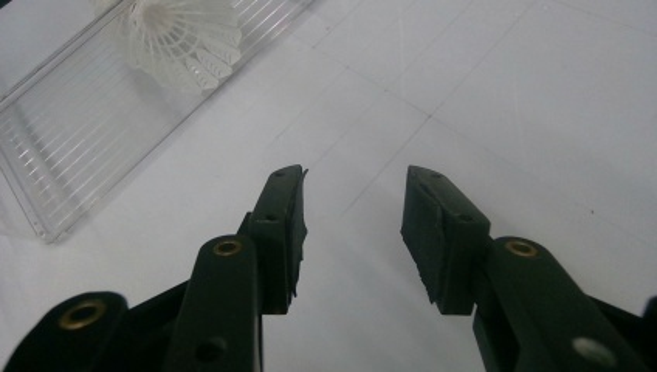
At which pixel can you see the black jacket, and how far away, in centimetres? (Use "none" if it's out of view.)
none
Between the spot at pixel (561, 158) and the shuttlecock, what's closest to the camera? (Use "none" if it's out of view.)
the spot at pixel (561, 158)
